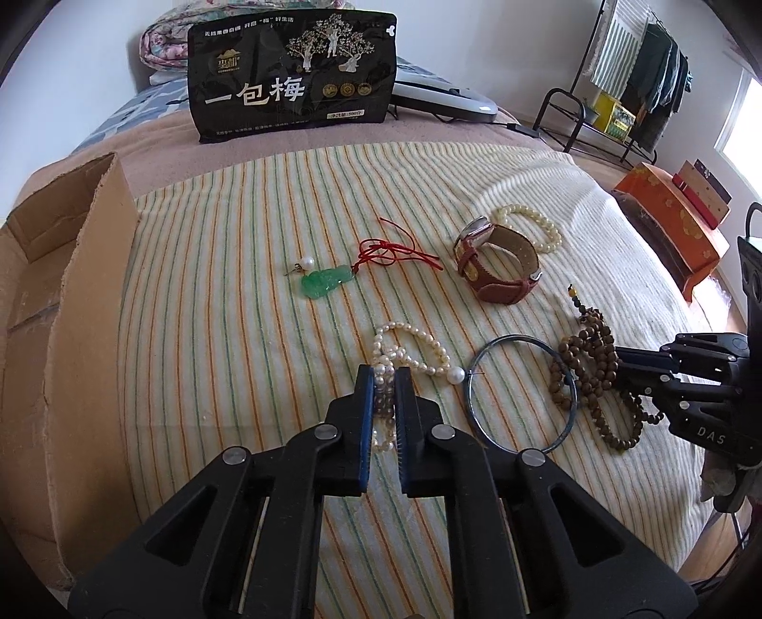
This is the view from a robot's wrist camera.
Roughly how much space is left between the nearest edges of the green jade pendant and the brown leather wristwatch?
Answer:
6.1 centimeters
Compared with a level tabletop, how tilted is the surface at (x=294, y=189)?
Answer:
0°
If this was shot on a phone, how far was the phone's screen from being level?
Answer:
34°
